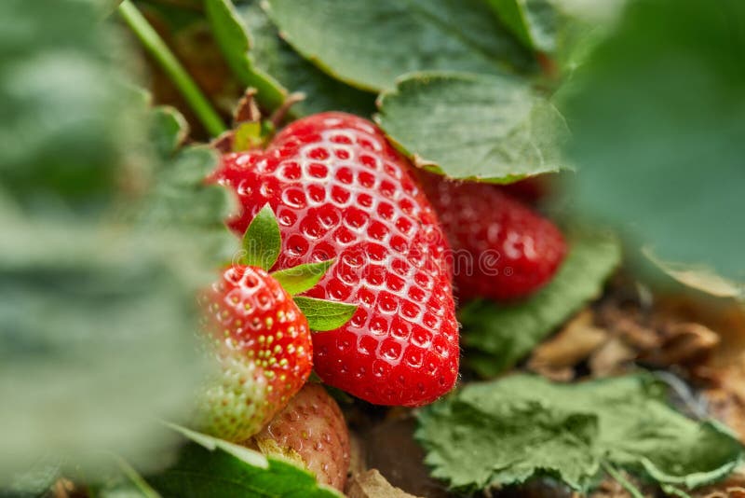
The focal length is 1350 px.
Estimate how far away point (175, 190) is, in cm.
16.8
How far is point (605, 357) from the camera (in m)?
0.236
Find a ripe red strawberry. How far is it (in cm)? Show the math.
Location: (366, 250)
Opposite edges: (296, 121), (430, 401)
Apparent size = sqrt((430 - 296)^2 + (401 - 121)^2) = 310 px
Real size: about 4.3 cm
Depth = focal length * real size / apparent size = 1350 * 4.3 / 310 = 18.7 cm
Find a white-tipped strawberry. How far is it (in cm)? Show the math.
Location: (261, 335)
Opposite edges: (235, 441), (270, 210)
Apparent size = sqrt((270 - 235)^2 + (441 - 210)^2) = 234 px
Real size: about 2.9 cm
Depth = focal length * real size / apparent size = 1350 * 2.9 / 234 = 16.7 cm
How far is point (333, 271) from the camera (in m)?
0.182
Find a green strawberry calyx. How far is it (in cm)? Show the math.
Location: (293, 276)
Opposite edges: (249, 225), (340, 325)
Apparent size = sqrt((340 - 249)^2 + (325 - 225)^2) = 135 px
Real size: about 1.8 cm
Depth = focal length * real size / apparent size = 1350 * 1.8 / 135 = 18.0 cm
